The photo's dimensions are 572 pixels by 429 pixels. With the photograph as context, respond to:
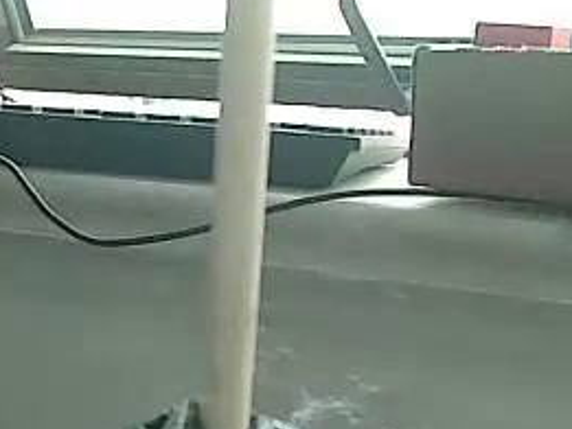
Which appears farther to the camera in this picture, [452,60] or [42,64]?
[42,64]

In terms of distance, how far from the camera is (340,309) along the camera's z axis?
0.387 meters

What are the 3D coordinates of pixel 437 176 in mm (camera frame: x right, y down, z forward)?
(52, -13, 343)

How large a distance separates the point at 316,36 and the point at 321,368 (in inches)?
17.07

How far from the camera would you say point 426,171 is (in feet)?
1.130

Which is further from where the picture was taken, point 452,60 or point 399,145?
point 399,145

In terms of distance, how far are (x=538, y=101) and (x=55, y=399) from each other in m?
0.258

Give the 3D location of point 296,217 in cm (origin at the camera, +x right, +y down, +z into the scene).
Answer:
(0.4, 0.1, 36.4)

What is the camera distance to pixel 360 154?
0.369m

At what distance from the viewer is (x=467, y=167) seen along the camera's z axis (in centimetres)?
33.8

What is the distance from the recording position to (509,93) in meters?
0.327

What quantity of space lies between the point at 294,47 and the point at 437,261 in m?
0.457

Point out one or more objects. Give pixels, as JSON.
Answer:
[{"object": "held chopstick", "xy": [257, 49]}]

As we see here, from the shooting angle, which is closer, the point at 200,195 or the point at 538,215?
the point at 538,215

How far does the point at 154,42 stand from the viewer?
0.830m

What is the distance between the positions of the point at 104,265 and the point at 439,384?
154 millimetres

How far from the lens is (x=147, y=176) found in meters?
0.393

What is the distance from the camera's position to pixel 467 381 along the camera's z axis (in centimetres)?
37.0
